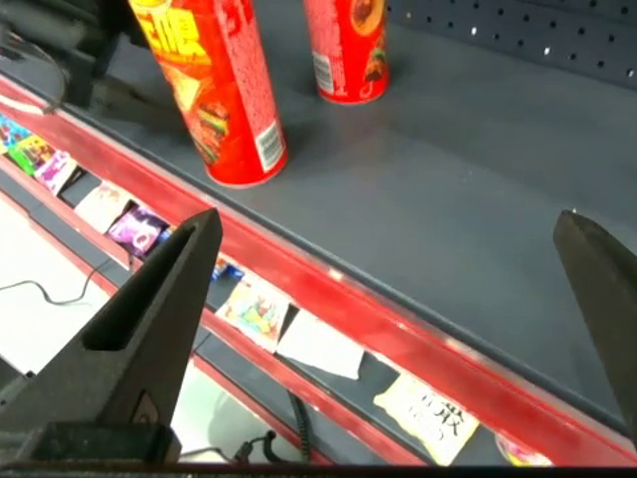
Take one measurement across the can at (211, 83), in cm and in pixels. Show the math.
Actual size: about 6.0 cm
Edges: (177, 100), (265, 59)
Size in pixels = sqrt((265 - 177)^2 + (100 - 59)^2) = 97 px
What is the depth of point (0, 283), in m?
1.428
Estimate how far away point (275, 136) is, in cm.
31.8
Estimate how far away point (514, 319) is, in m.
0.257
